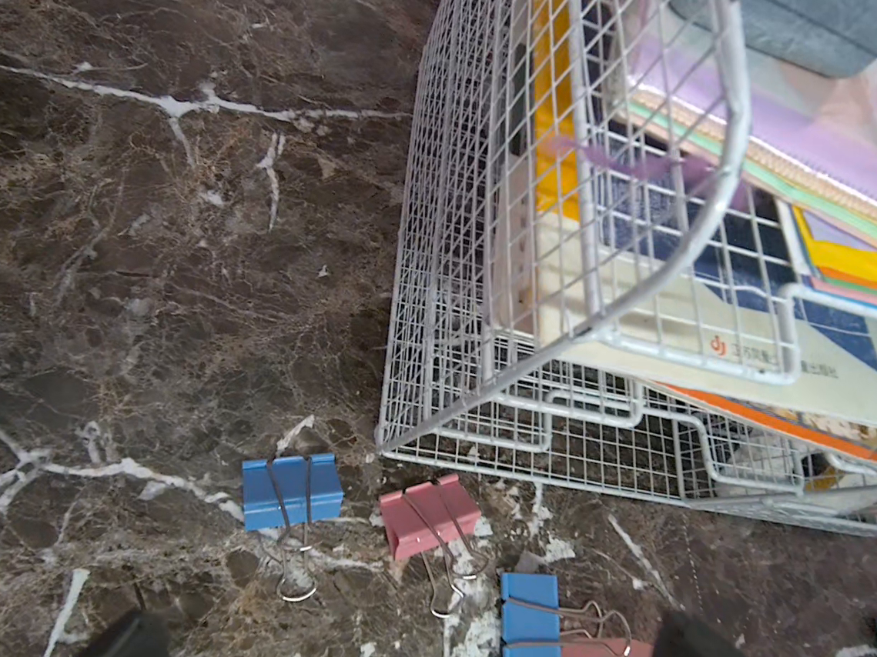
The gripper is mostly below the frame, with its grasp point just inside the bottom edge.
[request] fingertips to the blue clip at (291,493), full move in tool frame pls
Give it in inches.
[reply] left 2.4 inches / down 3.8 inches / forward 5.6 inches
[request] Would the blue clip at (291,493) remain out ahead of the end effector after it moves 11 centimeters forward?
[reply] yes
